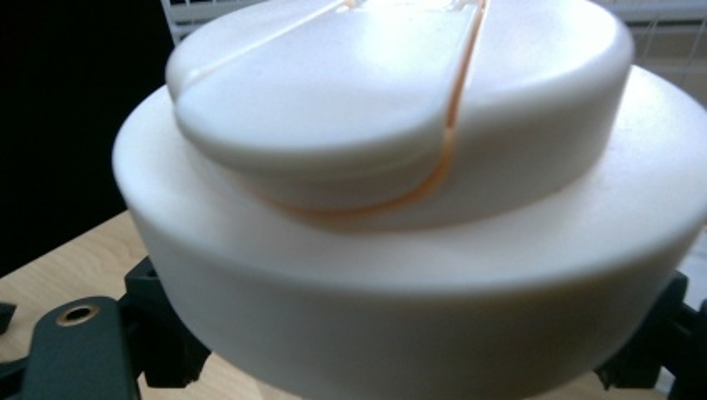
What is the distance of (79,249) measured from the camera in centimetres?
36.6

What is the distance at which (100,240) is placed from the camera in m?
0.38

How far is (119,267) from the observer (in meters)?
0.34

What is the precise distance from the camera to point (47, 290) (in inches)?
12.48

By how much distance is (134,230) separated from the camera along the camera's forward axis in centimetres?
38.3

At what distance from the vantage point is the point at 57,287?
0.32 m

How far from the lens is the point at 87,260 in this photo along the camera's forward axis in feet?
1.14

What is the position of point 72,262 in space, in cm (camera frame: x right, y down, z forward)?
(-27.1, 6.1, 34.8)

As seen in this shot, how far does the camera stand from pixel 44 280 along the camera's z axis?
32.9cm

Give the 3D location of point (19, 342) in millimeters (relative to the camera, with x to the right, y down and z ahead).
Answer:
(-249, 107, 269)

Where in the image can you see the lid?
(399,209)
